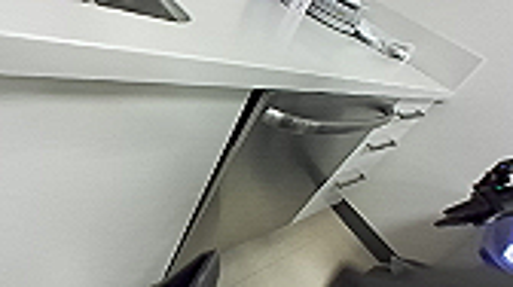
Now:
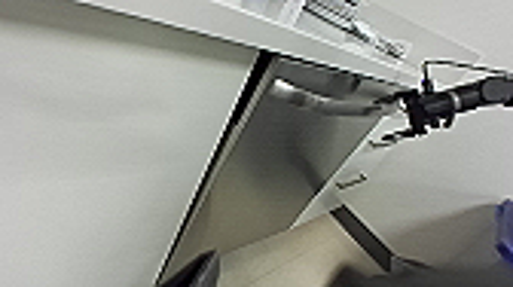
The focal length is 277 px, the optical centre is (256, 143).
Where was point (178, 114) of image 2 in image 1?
[180, 141]
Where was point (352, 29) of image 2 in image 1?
[355, 32]
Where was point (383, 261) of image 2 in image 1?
[380, 255]
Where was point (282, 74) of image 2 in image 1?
[273, 102]
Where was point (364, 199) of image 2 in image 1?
[364, 196]
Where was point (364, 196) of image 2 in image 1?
[364, 193]
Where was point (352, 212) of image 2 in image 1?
[352, 206]
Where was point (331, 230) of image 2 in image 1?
[331, 224]
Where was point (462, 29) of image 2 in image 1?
[465, 33]
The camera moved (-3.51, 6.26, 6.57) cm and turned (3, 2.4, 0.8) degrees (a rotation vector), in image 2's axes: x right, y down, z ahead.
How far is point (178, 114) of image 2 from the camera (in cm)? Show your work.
In image 1: (180, 141)
Lens distortion: small
Without the rotation = (180, 141) rotated by (-3, -2.4, -0.8) degrees = (167, 157)
Disparity in y = 157 - 114 = 43 px
Pixels from centre = 157 - 143 = 14 px
Depth = (focal length * move down - pixels from centre * move ahead) / disparity = (277 * 6.26 - 14 * 6.57) / 43 = (1734.02 - 91.98) / 43 = 1642.04 / 43 = 38.2 cm
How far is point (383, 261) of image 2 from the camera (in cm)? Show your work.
In image 1: (380, 255)
Lens distortion: small
Without the rotation = (380, 255) rotated by (-3, -2.4, -0.8) degrees = (371, 268)
Disparity in x = 371 - 383 = -12 px
Pixels from centre = 371 - 256 = 115 px
Depth = (focal length * move right - pixels from centre * move ahead) / disparity = (277 * (-3.51) - 115 * 6.57) / (-12) = (-972.27 - 755.55) / (-12) = -1727.82 / (-12) = 144.0 cm
